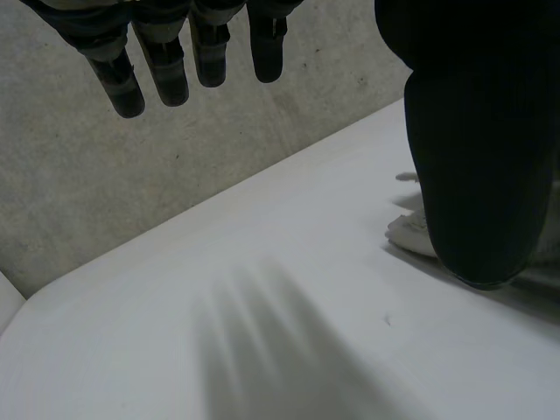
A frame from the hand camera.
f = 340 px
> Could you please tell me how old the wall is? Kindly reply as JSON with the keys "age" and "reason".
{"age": null, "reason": "The wall's age can't be told from the photo."}
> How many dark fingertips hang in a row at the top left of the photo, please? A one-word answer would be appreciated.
Four
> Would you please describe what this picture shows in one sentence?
The dark fingers of a gripper hover over a smooth white surface beside a grey concrete-like wall, with a pale object partly hidden behind the large dark digit on the right.
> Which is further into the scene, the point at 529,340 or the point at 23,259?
That's the point at 23,259.
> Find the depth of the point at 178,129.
Estimated at 63.4 centimetres.
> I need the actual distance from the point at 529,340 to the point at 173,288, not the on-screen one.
Somewhere around 33.2 centimetres.
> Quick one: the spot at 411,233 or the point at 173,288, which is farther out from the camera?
the point at 173,288
